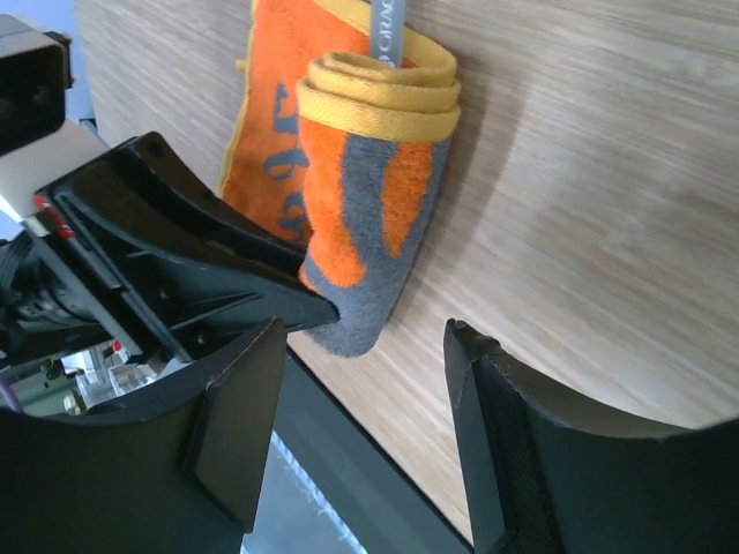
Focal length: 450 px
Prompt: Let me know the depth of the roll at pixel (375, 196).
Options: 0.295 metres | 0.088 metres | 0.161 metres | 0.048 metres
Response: 0.161 metres

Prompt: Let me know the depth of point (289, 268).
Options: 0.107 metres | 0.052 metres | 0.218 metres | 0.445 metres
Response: 0.218 metres

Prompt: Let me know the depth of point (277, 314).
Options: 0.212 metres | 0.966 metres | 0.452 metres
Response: 0.212 metres

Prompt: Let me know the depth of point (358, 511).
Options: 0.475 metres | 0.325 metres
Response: 0.325 metres

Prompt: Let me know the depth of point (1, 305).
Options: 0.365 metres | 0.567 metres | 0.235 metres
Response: 0.235 metres

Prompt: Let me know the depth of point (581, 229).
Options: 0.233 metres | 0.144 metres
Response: 0.144 metres

